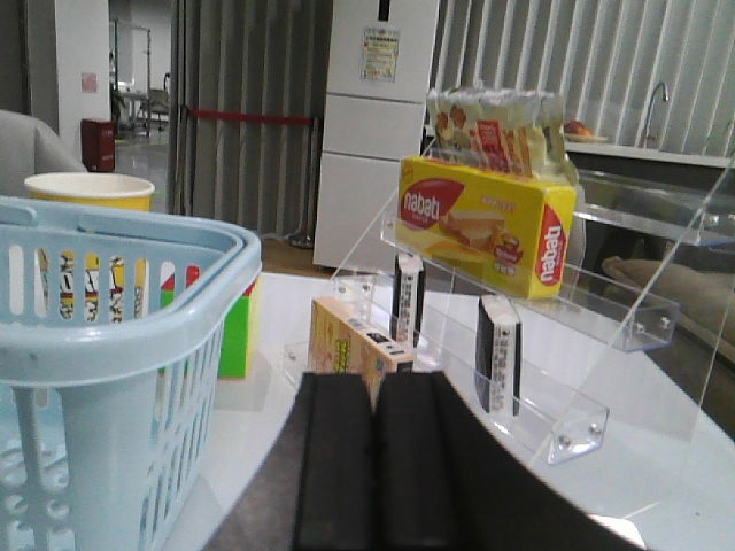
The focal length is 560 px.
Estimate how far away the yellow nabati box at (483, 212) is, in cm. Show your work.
Actual size ≈ 9.4 cm
Opposite edges: (472, 276), (491, 171)
Size in the image = √((491 − 472)² + (276 − 171)²) = 107 px
Distance = focal length × actual size ÷ size in the image = 560 × 9.4 ÷ 107 = 49.2 cm
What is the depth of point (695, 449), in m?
0.544
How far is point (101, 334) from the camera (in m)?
0.226
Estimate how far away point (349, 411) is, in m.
0.099
